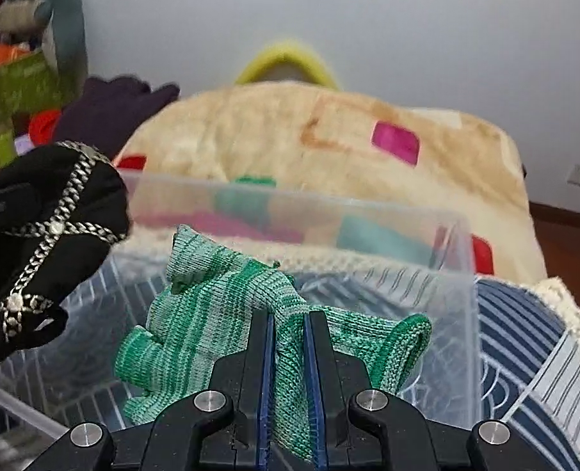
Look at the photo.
Check if the point at x=349, y=49 is closer to camera than the point at x=354, y=270. no
Determine the additional camera distance of the point at x=25, y=25 over the green knitted glove at pixel x=217, y=315. Give it in millimetres. Number only. 1060
